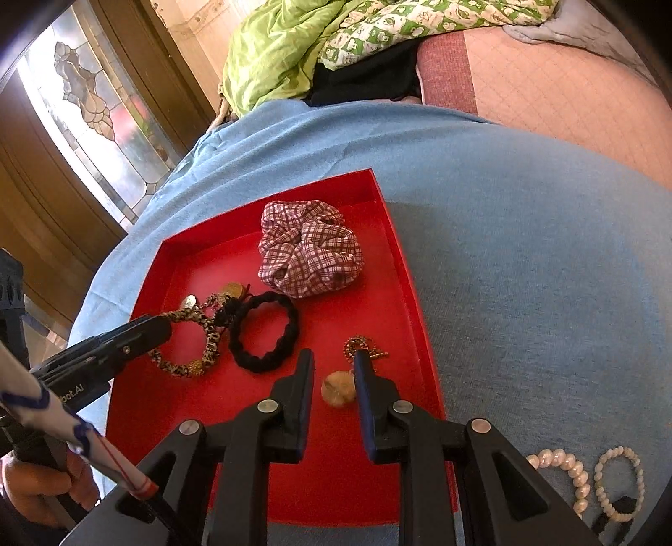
Suppose the image is cut down the middle and the two halves trade places. Would the part of the blue cloth at pixel (545, 252) then sit in the right-hand half? No.
Someone sees this photo directly on a screen. Which half, right or left, should they look at to find the part of the blue cloth at pixel (545, 252)? Right.
